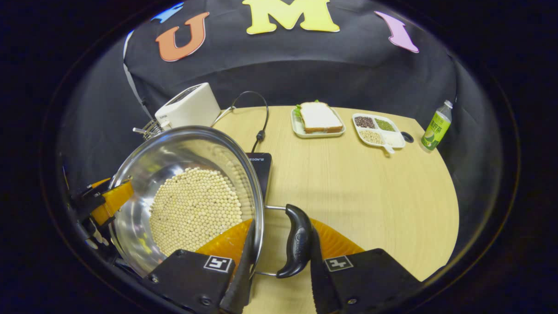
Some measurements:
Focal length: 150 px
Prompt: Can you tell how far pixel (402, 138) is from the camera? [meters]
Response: 0.331 m.

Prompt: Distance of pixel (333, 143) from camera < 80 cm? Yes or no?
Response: Yes.

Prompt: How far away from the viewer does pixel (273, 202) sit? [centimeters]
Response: 28.0 cm.

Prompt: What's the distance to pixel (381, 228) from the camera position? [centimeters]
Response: 20.4 cm.

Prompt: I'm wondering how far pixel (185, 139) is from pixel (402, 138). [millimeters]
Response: 539 mm.

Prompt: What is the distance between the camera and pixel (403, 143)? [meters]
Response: 0.321 m.

